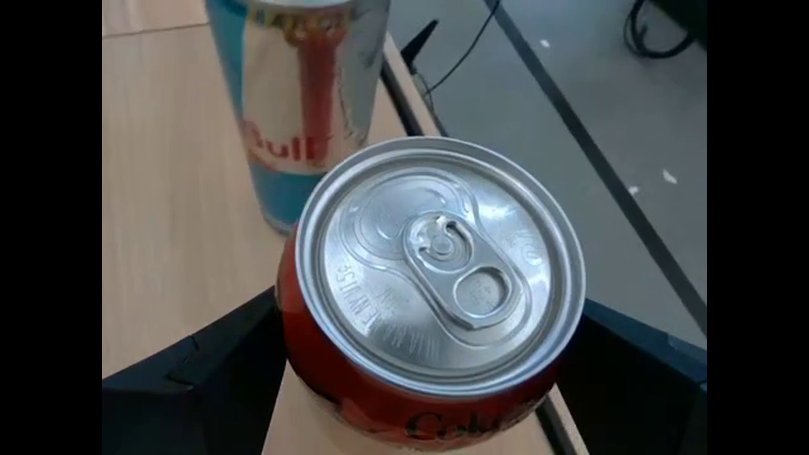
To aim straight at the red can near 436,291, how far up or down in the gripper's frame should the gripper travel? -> 0.02 meters up
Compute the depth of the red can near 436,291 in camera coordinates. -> ~0.07 meters
